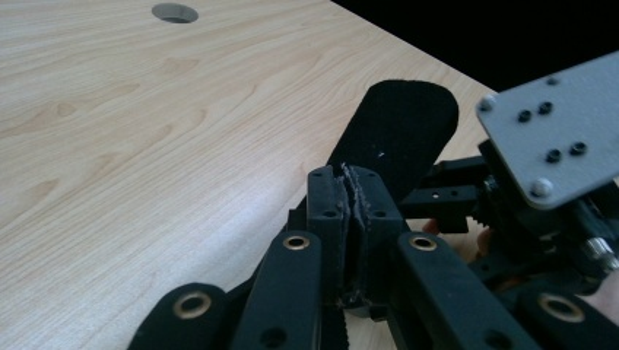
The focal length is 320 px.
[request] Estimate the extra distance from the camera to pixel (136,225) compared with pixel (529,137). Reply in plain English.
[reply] How much farther pixel (136,225) is than pixel (529,137) from the camera: 64 millimeters.
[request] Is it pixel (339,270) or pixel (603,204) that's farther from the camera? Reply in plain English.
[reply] For pixel (339,270) versus pixel (603,204), the deeper object is pixel (603,204).
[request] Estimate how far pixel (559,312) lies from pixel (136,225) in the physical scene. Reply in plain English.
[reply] Taking depth into account, pixel (136,225) and pixel (559,312) are 200 millimeters apart.
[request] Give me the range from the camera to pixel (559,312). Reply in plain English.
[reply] Pixel (559,312) has a depth from the camera of 55 millimeters.
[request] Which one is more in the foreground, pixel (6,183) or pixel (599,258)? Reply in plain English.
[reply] Between pixel (6,183) and pixel (599,258), the one closer to the camera is pixel (599,258).
